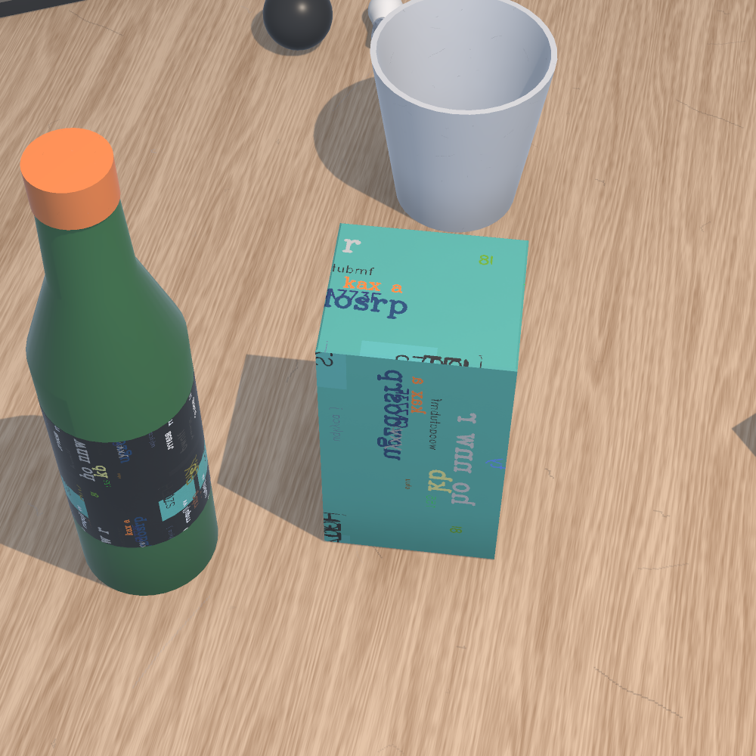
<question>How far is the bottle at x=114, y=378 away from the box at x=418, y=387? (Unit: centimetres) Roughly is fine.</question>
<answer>11 centimetres</answer>
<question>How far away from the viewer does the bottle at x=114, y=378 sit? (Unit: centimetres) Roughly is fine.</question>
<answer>54 centimetres</answer>
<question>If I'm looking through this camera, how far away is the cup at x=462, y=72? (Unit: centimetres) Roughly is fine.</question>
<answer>79 centimetres</answer>
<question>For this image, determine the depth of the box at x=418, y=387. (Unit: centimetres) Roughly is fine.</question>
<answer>57 centimetres</answer>
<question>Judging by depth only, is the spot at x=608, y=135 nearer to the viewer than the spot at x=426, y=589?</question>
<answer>Nope</answer>
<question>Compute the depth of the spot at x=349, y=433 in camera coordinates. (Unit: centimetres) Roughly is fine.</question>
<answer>60 centimetres</answer>
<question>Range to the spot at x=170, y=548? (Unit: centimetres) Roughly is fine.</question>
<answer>63 centimetres</answer>
